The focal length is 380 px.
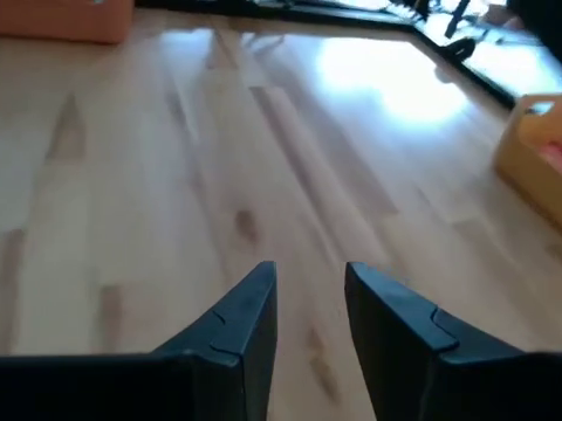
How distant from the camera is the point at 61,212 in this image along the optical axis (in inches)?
10.99

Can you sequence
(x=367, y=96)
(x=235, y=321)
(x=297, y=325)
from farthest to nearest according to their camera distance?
1. (x=367, y=96)
2. (x=297, y=325)
3. (x=235, y=321)

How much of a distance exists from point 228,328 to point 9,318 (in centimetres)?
21.6

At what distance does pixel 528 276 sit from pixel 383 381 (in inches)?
12.94

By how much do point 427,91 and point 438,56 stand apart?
16.9 centimetres

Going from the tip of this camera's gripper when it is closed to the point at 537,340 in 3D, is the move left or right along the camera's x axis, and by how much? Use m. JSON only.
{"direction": "right", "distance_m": 0.187}

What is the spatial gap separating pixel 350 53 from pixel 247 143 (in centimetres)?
32.4

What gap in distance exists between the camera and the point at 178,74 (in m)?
0.453

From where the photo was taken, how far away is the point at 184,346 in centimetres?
6.1

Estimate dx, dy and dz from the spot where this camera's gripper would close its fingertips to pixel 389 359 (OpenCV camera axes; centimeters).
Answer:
(1.0, 1.0, -3.4)

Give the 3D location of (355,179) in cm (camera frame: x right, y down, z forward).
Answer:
(7.4, -3.1, 38.2)

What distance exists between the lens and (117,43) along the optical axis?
0.473 meters

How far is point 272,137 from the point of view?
402 mm

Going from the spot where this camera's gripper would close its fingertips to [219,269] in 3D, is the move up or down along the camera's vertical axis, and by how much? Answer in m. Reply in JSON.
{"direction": "down", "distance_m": 0.023}

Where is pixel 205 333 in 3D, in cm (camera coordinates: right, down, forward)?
(-1.3, 2.1, 6.6)

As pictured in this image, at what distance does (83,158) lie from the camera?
0.323 m

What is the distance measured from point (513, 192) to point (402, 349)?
437 mm

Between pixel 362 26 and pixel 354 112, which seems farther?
pixel 362 26

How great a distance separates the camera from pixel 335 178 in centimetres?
37.7

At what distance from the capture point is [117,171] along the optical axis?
1.050ft

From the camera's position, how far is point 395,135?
461 mm

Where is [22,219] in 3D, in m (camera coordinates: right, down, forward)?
(-0.182, 0.006, 0.268)

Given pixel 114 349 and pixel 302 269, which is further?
pixel 302 269

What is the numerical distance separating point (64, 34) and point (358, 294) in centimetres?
48.7

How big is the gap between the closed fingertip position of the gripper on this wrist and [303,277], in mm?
179

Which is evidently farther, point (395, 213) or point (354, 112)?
point (354, 112)

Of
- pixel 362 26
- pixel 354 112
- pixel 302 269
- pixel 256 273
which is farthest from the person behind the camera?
pixel 362 26
